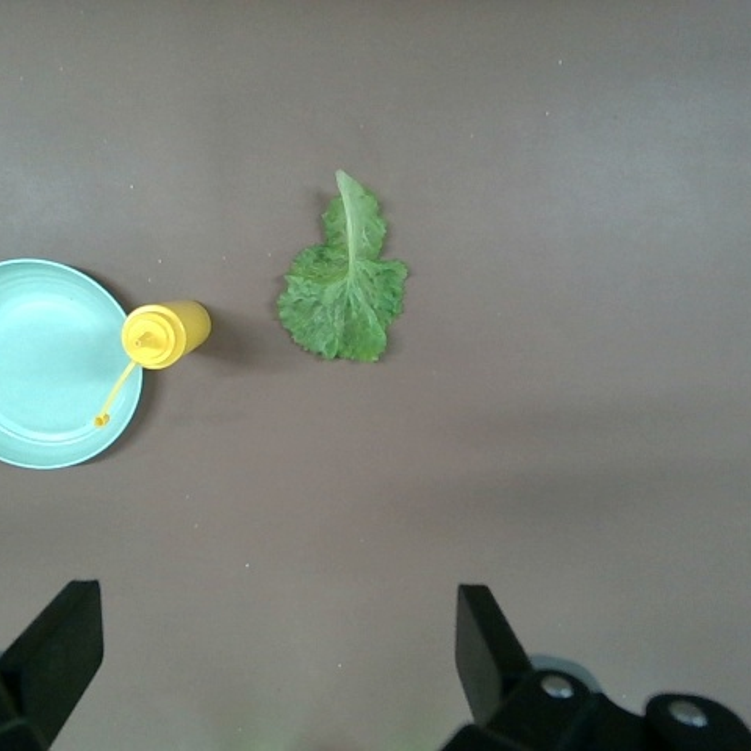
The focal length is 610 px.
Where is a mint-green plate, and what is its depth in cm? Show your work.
Position in the image: (32, 363)
Edges: (2, 261), (62, 466)
Size in the image = √((62 − 2)² + (466 − 261)²) = 214 px
True size ≈ 20.0 cm
Distance from the camera = focal length × true size / size in the image = 610 × 20.0 / 214 = 57.0 cm
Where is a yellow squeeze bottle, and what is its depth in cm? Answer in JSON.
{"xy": [165, 334], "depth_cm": 43.3}
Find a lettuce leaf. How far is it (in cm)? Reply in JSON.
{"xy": [346, 290], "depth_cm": 56.7}
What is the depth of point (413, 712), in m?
0.66
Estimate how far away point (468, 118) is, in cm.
55.9
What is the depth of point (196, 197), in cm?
56.5
